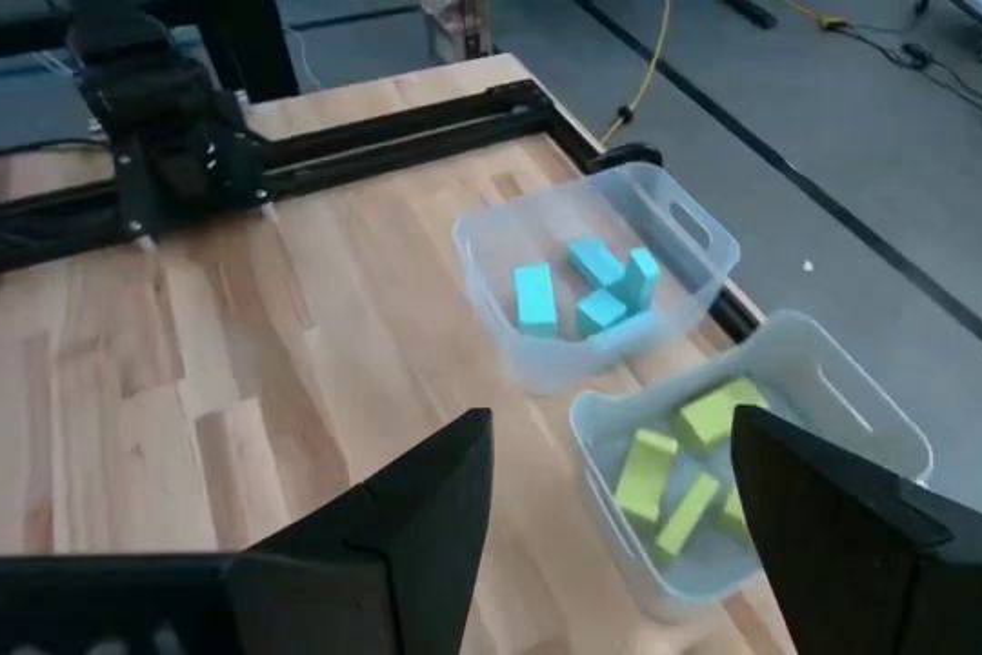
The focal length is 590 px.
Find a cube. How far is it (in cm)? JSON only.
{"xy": [651, 453], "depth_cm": 40.0}
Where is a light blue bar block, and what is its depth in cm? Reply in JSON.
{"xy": [599, 308], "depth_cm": 47.1}
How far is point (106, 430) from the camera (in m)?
0.414
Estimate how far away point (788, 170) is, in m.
2.165
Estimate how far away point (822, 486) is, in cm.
7.5
